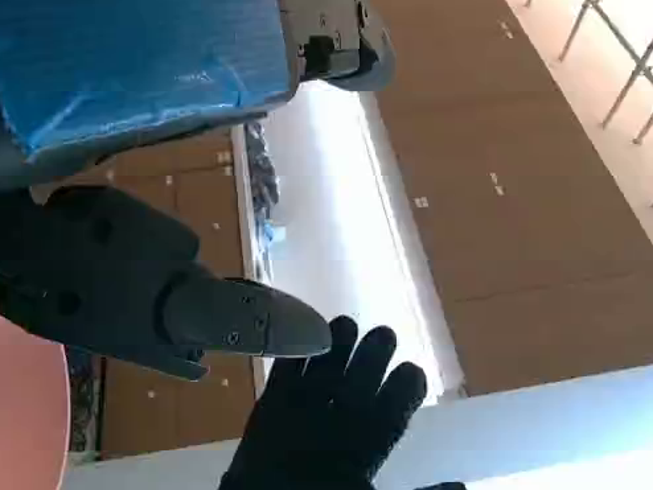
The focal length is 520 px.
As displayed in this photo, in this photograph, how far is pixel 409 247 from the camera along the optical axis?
2.131m

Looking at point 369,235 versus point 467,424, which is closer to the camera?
point 467,424

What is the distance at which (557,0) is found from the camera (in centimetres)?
337.6

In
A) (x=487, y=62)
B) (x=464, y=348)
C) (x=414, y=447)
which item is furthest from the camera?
(x=487, y=62)

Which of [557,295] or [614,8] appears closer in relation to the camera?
[557,295]

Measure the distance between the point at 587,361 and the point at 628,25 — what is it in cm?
229.0

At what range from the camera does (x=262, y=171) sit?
2.414m

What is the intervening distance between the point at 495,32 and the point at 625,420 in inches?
88.69

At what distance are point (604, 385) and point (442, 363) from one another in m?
0.858

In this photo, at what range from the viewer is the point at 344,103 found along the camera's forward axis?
2.625m

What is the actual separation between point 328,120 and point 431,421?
186.4cm

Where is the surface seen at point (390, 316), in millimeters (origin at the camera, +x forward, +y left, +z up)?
(2068, -250, -279)

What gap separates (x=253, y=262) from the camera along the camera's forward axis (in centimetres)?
206.3

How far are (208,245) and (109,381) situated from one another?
2.049 ft

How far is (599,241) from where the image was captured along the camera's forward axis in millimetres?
2060

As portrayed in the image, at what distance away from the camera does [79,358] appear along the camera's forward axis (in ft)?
5.480

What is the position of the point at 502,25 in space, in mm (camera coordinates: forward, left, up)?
(2715, -932, 1161)

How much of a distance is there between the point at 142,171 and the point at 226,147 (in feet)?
1.279

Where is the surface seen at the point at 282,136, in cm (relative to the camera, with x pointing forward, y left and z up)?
(254.4, 22.0, 53.8)

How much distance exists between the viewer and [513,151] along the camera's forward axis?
7.553 ft

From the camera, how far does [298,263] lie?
7.269 feet

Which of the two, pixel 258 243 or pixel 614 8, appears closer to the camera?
pixel 258 243

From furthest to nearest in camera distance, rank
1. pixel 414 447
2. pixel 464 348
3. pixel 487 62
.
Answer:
pixel 487 62 → pixel 464 348 → pixel 414 447
